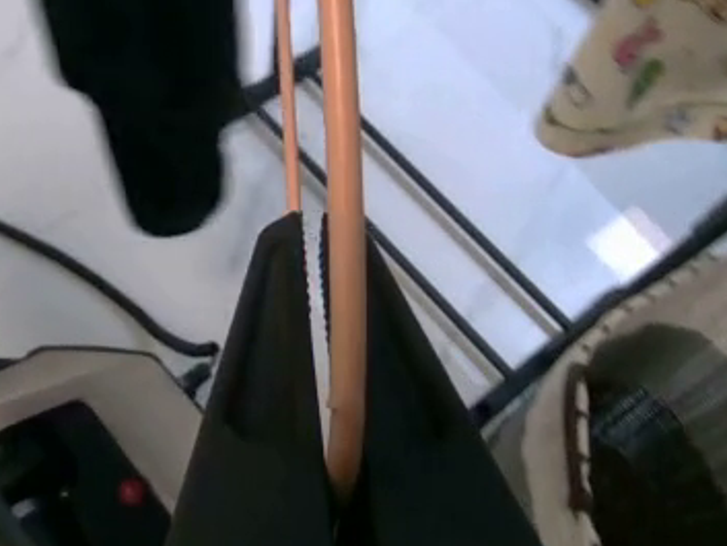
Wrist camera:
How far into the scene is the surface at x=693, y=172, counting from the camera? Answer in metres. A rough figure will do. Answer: Somewhere near 1.38 metres.
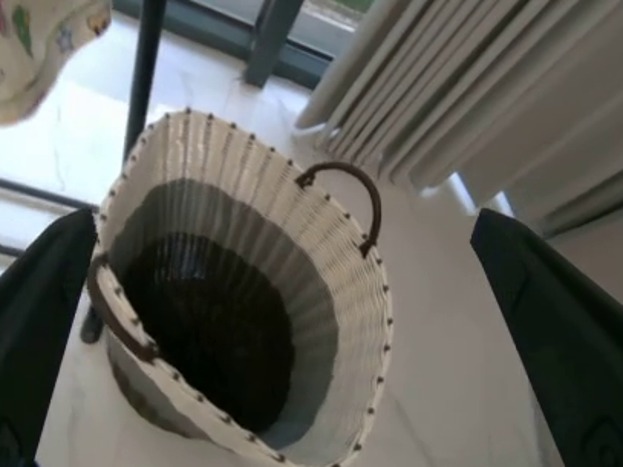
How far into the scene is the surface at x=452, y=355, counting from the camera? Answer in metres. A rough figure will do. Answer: Somewhere near 1.26 metres.
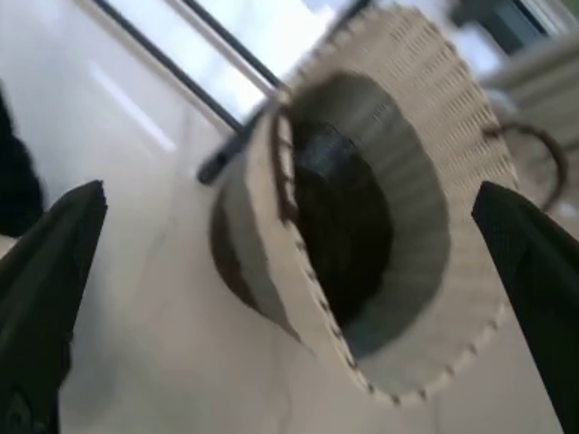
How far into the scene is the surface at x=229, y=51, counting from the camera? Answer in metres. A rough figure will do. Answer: Somewhere near 1.03 metres.
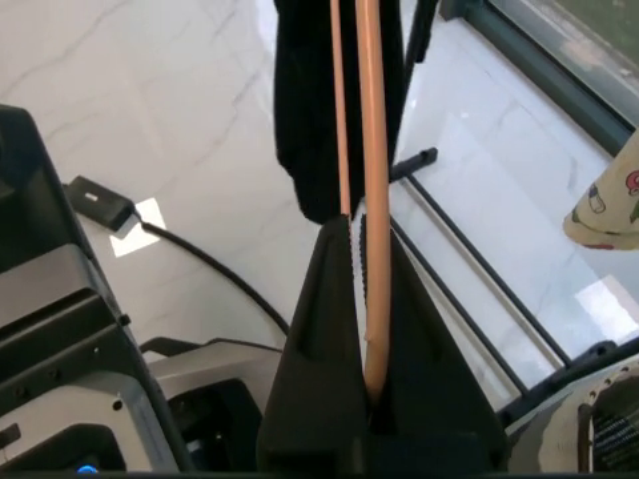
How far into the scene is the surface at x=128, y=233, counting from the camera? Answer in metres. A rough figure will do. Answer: Somewhere near 1.24 metres.
